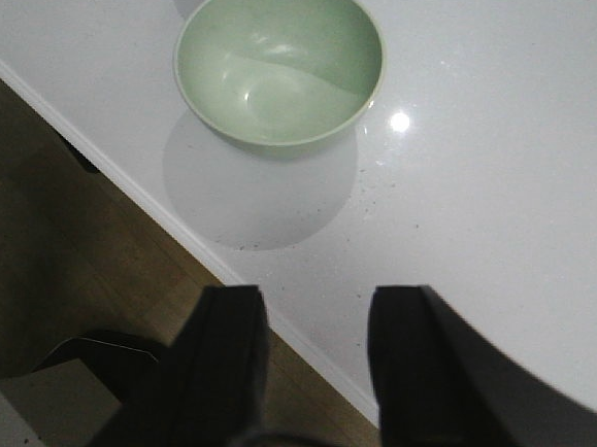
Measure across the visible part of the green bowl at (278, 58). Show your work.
Physical span ≈ 12.7 cm
Edges: (174, 60), (382, 60)
Span in pixels = 382 − 174 = 208 px
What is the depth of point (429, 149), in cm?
36.2
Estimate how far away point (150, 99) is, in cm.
37.8
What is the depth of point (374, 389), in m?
0.099
